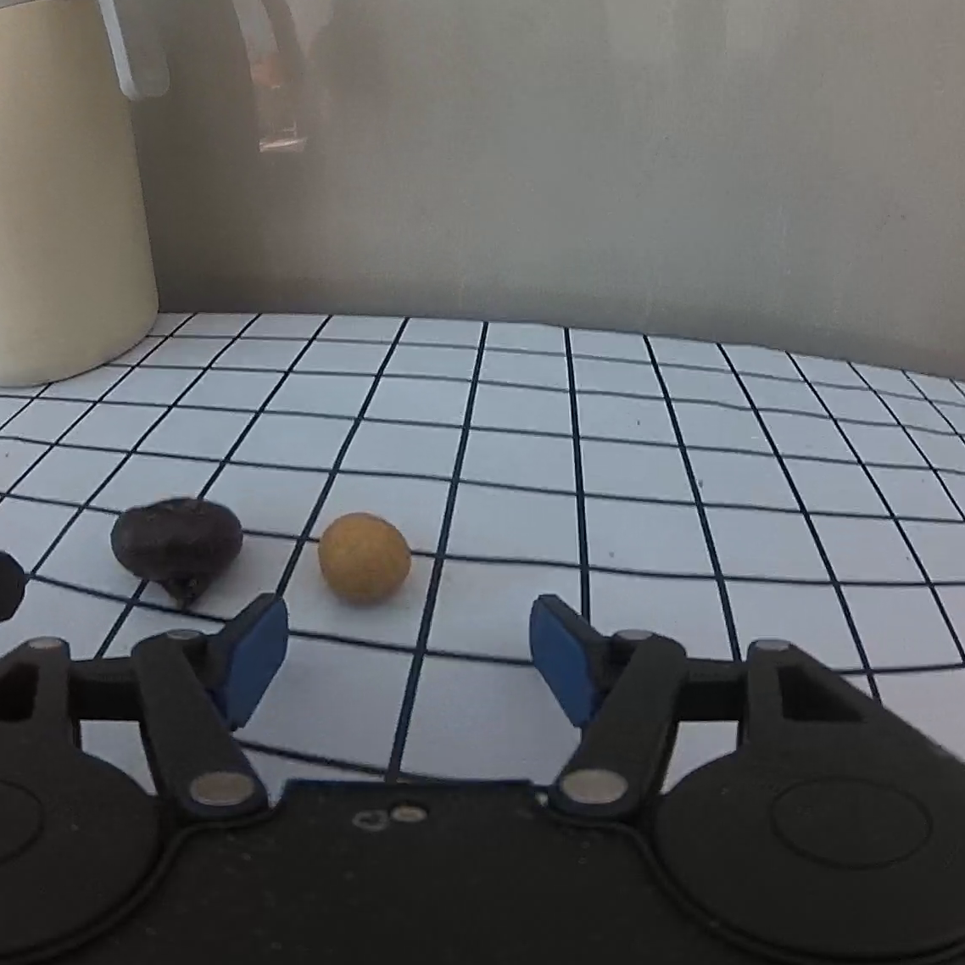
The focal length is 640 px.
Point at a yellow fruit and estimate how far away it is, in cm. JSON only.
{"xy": [365, 559], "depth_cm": 17.7}
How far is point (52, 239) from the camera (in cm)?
27.9
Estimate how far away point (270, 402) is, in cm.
29.2
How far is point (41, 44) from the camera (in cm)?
22.8
